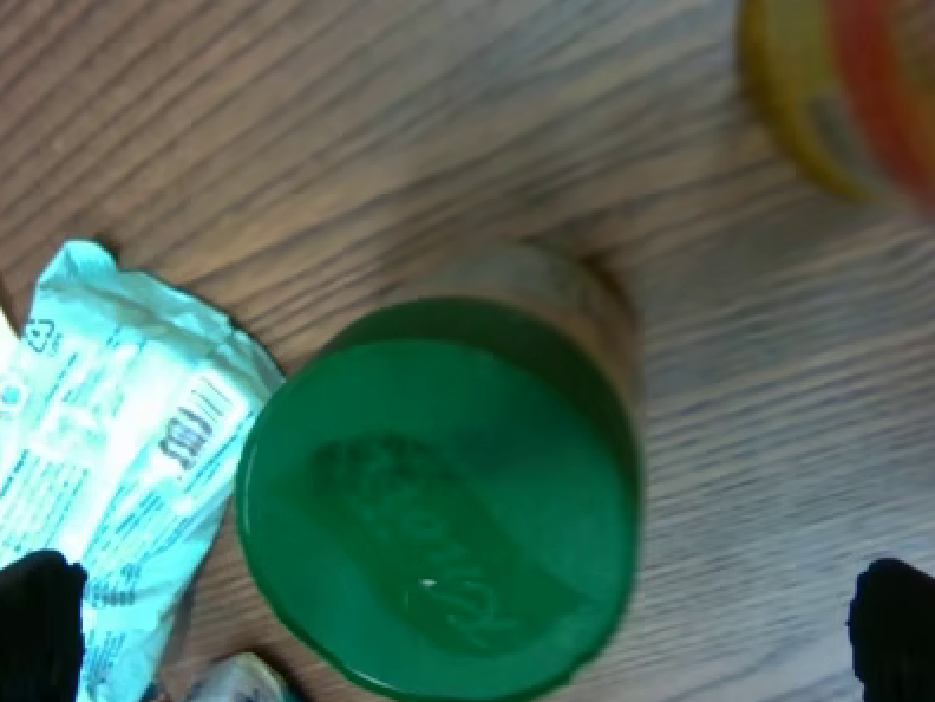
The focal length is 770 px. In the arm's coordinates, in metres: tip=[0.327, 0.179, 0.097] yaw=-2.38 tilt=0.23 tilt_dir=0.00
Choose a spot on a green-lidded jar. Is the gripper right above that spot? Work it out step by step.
Green-lidded jar: at (437, 481)
Where the gripper would land: (508, 515)
Offset right in the image ≈ -0.011 m
Offset up in the image ≈ 0.005 m
Image right, in the arm's axes = (cos(yaw), sin(yaw)) = (cos(-2.38), sin(-2.38)) = (-0.724, -0.690)
Image up, in the arm's axes = (-sin(yaw), cos(yaw)) = (0.690, -0.724)
Move = offset right × image right + offset up × image up = -0.011 × (-0.724, -0.690) + 0.005 × (0.690, -0.724) = (0.011, 0.004) m
New position = tip + move = (0.327, 0.179) + (0.011, 0.004) = (0.338, 0.183) m
Length of the move = √(0.011² + 0.004²) = 0.012 m
Lined up (within 0.02 m)? 0.012 < 0.02, so yes
